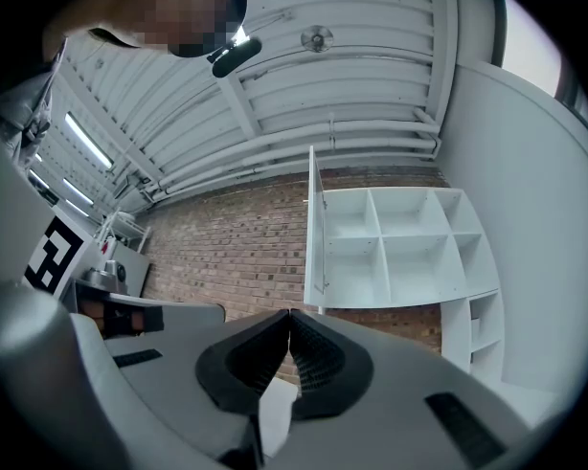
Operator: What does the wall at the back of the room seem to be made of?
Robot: It seems to be made of bricks.
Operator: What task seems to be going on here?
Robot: It isn't clear, but a gripper is being held in front of white storage furniture, with nothing plainly in its grasp.
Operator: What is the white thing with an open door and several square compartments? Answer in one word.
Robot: Cabinet
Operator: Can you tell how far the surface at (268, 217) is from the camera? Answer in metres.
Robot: 1.27
